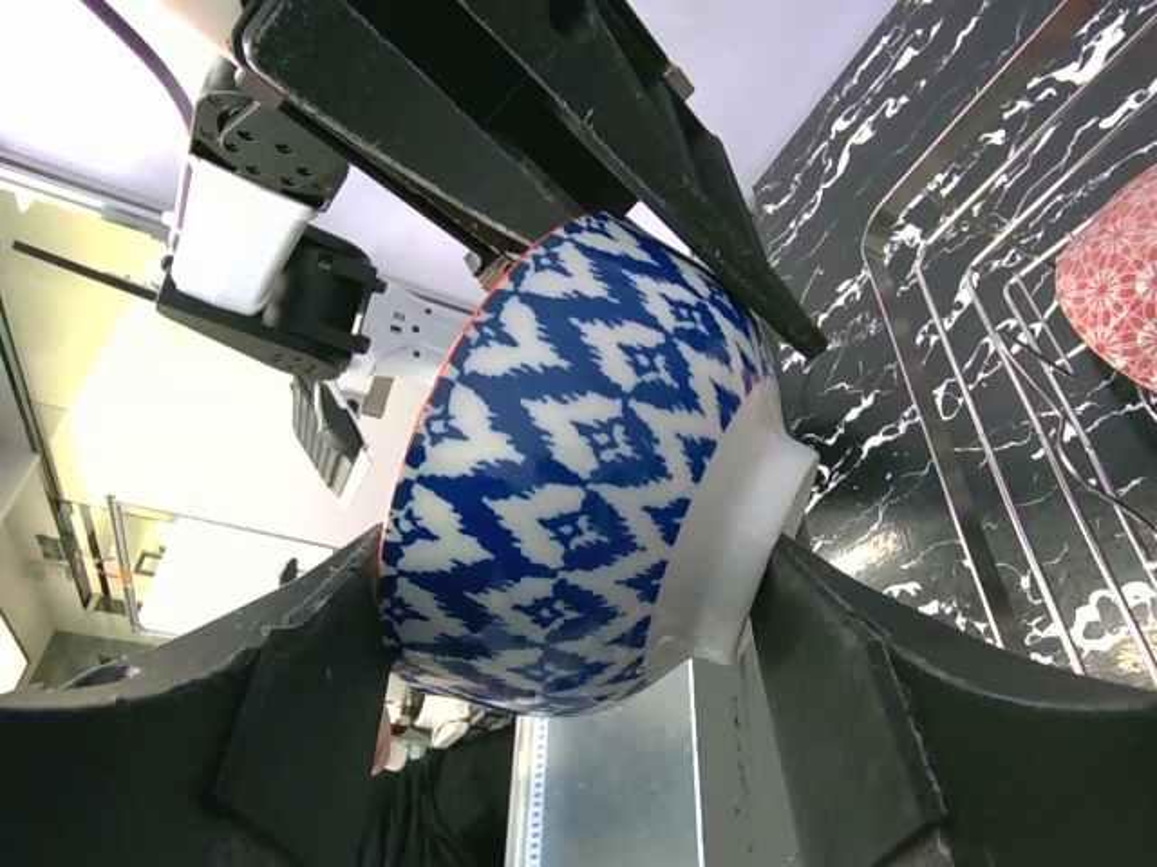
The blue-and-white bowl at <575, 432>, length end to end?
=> ~9.2 cm
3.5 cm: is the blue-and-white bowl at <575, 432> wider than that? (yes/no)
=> Yes
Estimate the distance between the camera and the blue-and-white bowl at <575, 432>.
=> ~11.3 cm
